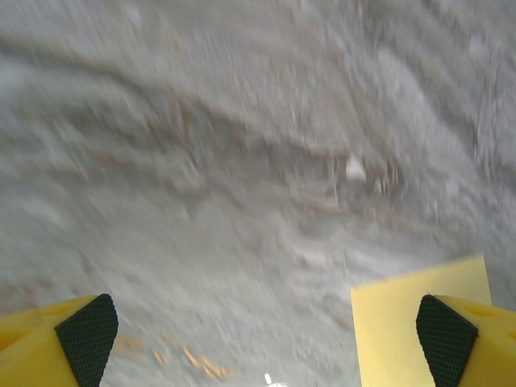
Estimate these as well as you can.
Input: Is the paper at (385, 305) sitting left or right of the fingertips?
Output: right
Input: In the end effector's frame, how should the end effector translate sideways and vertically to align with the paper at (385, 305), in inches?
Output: 3.6 to the right, 4.3 down
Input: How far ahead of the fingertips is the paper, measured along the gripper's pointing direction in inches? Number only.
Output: 4.4
